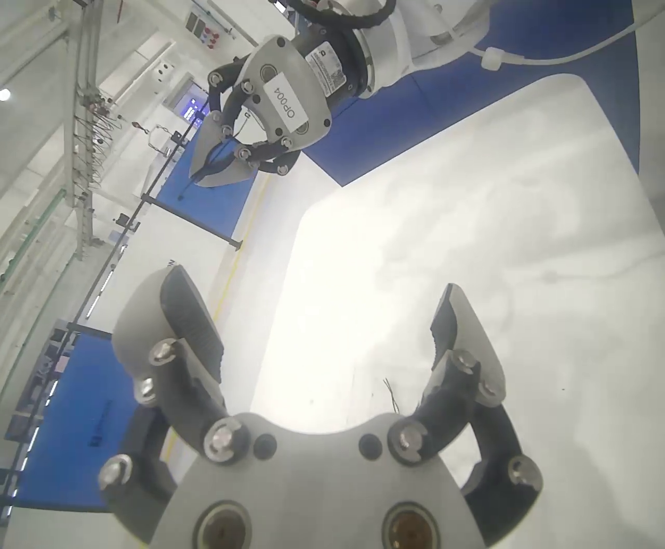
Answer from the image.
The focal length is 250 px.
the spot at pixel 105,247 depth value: 4.71 metres
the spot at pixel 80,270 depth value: 4.47 metres
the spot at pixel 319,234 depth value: 0.60 metres
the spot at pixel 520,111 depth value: 0.34 metres
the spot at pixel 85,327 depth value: 2.13 metres
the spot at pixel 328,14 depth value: 0.16 metres
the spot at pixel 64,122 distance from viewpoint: 3.76 metres
